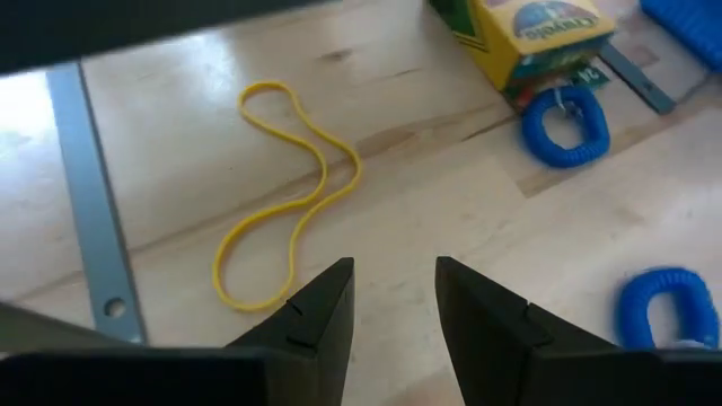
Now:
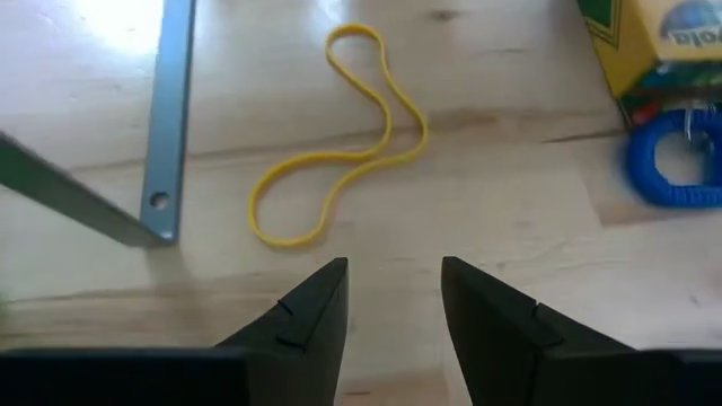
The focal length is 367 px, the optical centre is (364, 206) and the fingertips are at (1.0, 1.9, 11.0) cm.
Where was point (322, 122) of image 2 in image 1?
[259, 179]
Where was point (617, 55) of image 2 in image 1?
[490, 58]
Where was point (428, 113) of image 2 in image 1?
[354, 144]
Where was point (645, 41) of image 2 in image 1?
[507, 42]
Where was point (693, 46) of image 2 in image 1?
[541, 39]
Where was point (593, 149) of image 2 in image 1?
[497, 137]
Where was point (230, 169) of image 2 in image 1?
[181, 250]
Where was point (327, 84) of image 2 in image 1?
[250, 141]
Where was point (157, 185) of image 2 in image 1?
[107, 293]
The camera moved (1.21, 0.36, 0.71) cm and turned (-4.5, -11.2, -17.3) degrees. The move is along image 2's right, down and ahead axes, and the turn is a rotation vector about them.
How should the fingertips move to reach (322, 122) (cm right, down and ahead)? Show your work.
In image 1: (259, 179)
Lens distortion: small
With the camera's turn undone = (259, 179) rotated by (4.5, 11.2, 17.3) degrees = (348, 133)
Disparity in x = 348 - 322 = 26 px
Pixels from centre = 348 - 364 = -16 px
Depth = (focal length * move right - pixels from centre * move ahead) / disparity = (367 * 1.21 - (-16) * 0.71) / 26 = (444.07 - (-11.36)) / 26 = 455.43 / 26 = 17.5 cm
Right of the camera = (x - centre x) * depth / focal length = (322 - 364) * 17.5 / 367 = -2.0 cm
Down from the camera = (y - centre y) * depth / focal length = (122 - 206) * 17.5 / 367 = -4.0 cm
Offset = (right, down, depth) - fingertips = (-2.0, -4.0, 17.5) - (1.0, 1.9, 11.0) = (-3.0, -5.9, 6.5) cm
Would closing now pinch that exact spot? no
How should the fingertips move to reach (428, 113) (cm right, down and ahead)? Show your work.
In image 1: (354, 144)
Lens distortion: small
With the camera's turn undone = (354, 144) rotated by (4.5, 11.2, 17.3) degrees = (450, 124)
Disparity in x = 450 - 428 = 22 px
Pixels from centre = 450 - 364 = 86 px
Depth = (focal length * move right - pixels from centre * move ahead) / disparity = (367 * 1.21 - 86 * 0.71) / 22 = (444.07 - 61.06) / 22 = 383.01 / 22 = 17.4 cm
Right of the camera = (x - centre x) * depth / focal length = (428 - 364) * 17.4 / 367 = 3.0 cm
Down from the camera = (y - centre y) * depth / focal length = (113 - 206) * 17.4 / 367 = -4.4 cm
Offset = (right, down, depth) - fingertips = (3.0, -4.4, 17.4) - (1.0, 1.9, 11.0) = (2.0, -6.3, 6.4) cm
Would closing now pinch that exact spot? no
